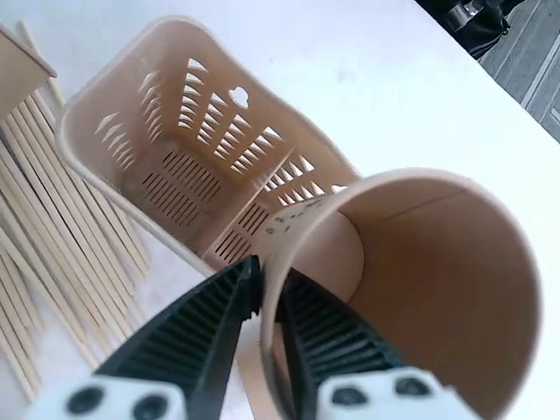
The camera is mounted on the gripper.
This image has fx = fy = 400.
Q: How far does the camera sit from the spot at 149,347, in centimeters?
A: Somewhere near 8.9 centimeters.
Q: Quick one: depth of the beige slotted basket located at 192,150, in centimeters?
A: The beige slotted basket located at 192,150 sits about 30.2 centimeters away.
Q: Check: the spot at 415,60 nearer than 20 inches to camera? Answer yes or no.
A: yes
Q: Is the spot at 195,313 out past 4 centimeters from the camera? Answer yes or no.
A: yes
